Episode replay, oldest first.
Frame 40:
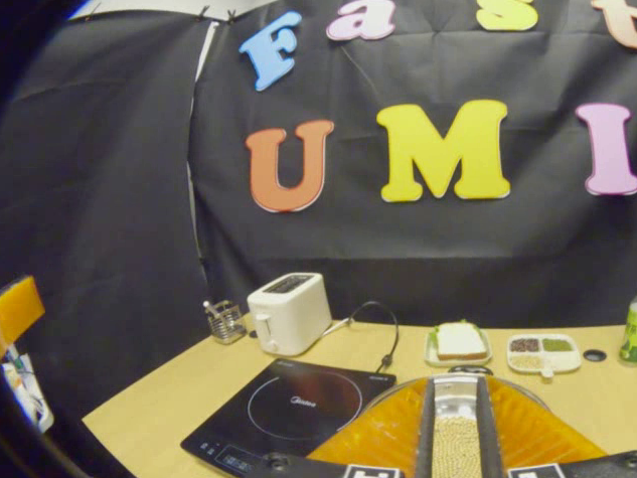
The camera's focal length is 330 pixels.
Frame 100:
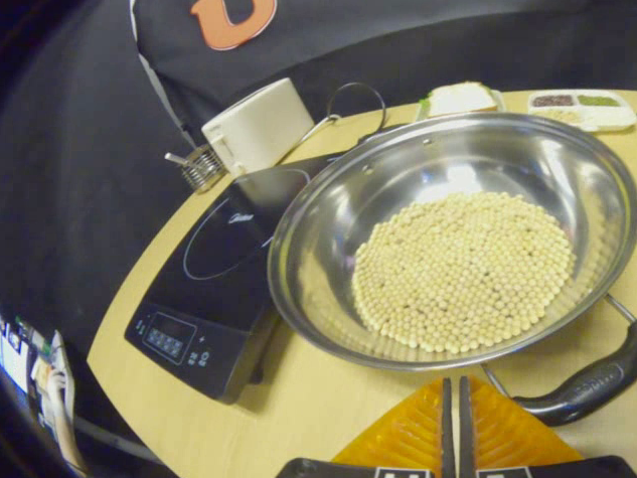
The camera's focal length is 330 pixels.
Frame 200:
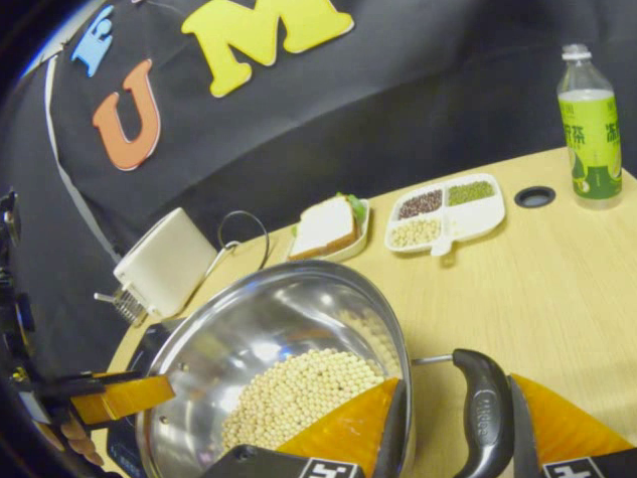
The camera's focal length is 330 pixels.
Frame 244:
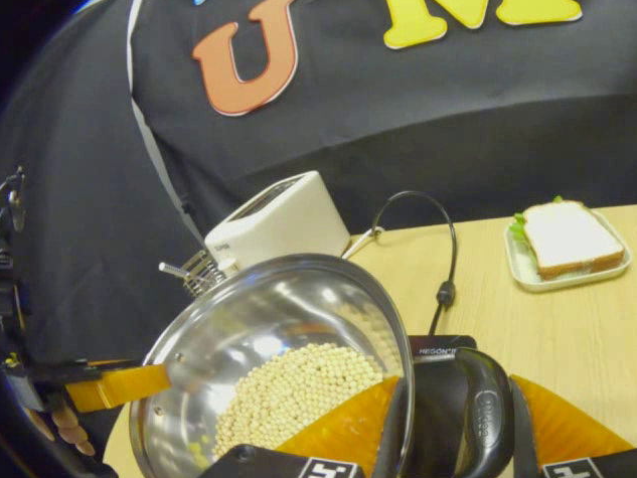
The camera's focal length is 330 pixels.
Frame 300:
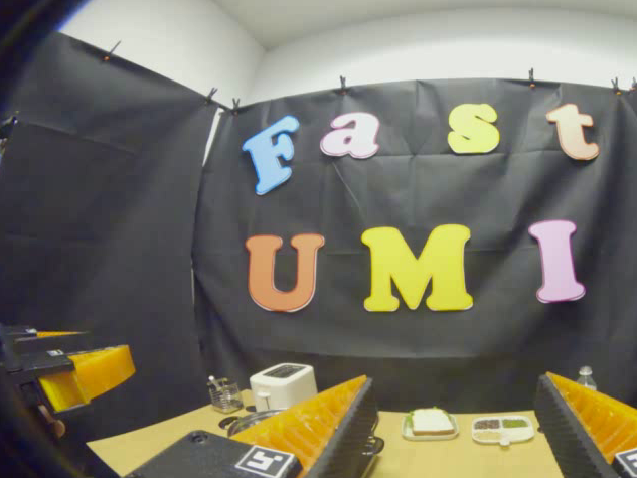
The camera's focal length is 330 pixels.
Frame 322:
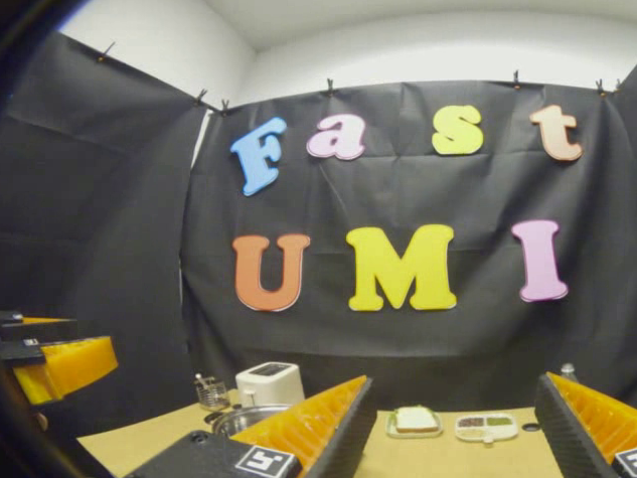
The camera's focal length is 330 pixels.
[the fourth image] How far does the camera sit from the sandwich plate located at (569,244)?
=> 11.4 inches
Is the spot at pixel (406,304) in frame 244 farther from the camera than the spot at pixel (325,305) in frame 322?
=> No
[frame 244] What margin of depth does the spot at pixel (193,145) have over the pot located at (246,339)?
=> 20.0 inches
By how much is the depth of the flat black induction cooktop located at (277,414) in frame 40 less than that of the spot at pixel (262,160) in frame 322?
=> 34.5 inches
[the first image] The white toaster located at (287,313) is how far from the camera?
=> 29.0 inches
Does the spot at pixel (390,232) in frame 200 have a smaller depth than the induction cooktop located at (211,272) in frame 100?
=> No
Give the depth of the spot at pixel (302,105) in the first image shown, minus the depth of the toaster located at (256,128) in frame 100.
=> 14.9 inches
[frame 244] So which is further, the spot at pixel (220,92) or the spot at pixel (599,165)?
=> The spot at pixel (220,92)
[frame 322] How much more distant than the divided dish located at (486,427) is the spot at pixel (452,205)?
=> 16.9 inches
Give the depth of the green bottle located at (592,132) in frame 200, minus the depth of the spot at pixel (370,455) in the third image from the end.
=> 5.5 inches
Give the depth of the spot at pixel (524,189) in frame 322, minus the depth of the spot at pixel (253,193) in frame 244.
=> 5.6 inches
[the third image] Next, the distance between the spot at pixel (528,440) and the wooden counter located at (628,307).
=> 8.0 inches
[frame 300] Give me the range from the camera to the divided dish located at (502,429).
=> 23.3 inches
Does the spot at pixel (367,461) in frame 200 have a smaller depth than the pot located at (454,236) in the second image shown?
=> Yes
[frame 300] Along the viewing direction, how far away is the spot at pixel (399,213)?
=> 43.3 inches
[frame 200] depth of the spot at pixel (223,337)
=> 12.0 inches
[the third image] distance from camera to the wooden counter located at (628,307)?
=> 6.3 inches
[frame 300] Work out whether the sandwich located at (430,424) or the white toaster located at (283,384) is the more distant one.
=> The white toaster
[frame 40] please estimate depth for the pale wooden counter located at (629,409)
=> 11.0 inches
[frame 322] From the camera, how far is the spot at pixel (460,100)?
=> 44.9 inches
